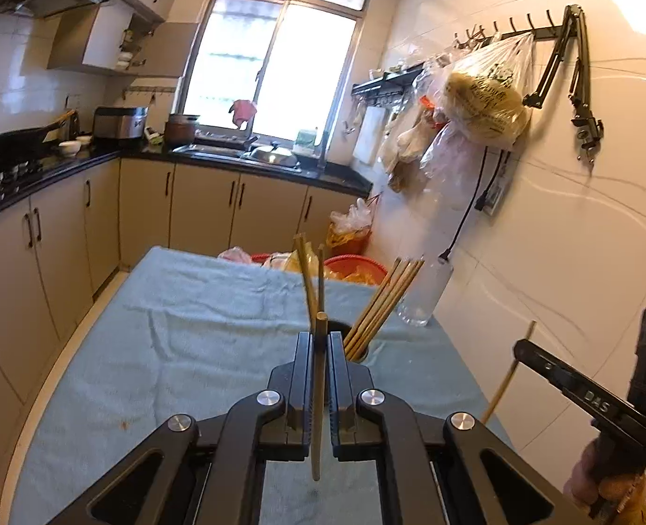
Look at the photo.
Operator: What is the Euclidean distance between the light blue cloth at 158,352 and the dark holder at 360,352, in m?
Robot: 0.290 m.
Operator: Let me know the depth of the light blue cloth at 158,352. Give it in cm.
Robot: 35.9 cm.
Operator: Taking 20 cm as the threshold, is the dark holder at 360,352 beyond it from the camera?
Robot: Yes.
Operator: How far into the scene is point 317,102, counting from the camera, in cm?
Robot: 186.0 cm.
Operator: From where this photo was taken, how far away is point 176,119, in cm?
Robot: 147.9 cm.
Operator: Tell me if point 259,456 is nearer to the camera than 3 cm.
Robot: No.
